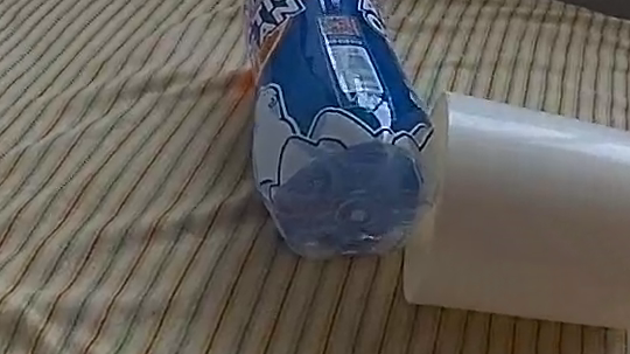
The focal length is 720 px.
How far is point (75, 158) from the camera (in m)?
0.270
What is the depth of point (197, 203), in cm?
26.5
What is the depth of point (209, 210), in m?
0.264
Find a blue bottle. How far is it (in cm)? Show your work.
Position in the image: (343, 126)
Opposite edges: (254, 108), (419, 102)
Apparent size = √((419 − 254)² + (108 − 102)²) = 165 px
Real size ≈ 5.6 cm
Depth = focal length × real size / apparent size = 720 × 5.6 / 165 = 24.4 cm
